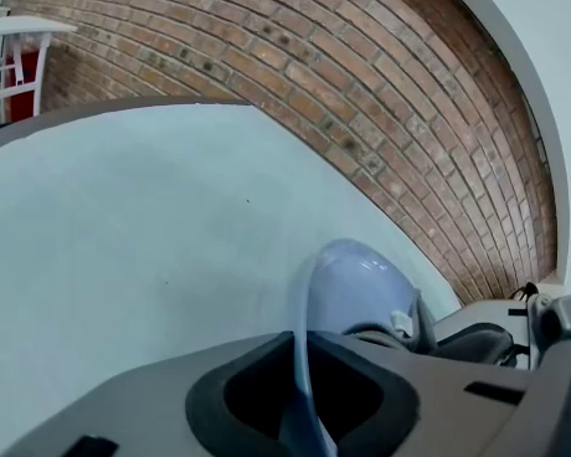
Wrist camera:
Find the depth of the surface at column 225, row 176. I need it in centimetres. Looks like 19.1 centimetres.
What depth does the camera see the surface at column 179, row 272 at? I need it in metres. Close to 0.101 metres.
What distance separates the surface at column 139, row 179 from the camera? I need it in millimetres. It's roughly 123 millimetres from the lens.
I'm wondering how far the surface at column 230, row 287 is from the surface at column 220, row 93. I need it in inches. roughly 24.1 inches
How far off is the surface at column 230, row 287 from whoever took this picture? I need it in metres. Around 0.116 metres.
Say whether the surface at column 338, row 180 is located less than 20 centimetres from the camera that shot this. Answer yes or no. No.
